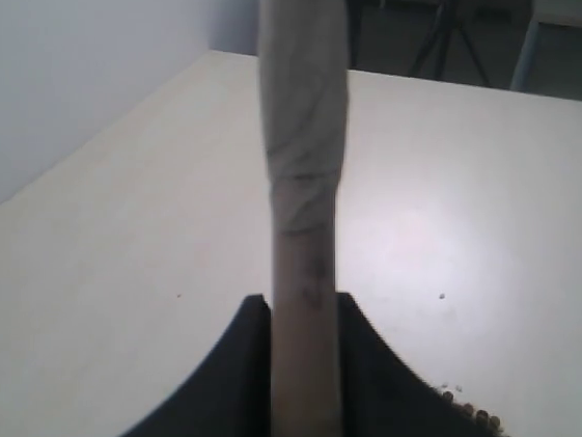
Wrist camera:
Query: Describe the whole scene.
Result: A grey, upright bar runs down the middle of the view, with a black angled shape behind its lower end. Beyond it is a smooth, pale surface with a few small dark specks and a cluster of small brown bits at the lower right. The background at the upper right is dark.
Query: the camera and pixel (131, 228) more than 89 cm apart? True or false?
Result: false
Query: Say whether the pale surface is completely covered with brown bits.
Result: No
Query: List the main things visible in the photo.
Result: Pale surface, grey upright bar, black angled shape, small brown bits
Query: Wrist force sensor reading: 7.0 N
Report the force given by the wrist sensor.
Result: 7.0 N
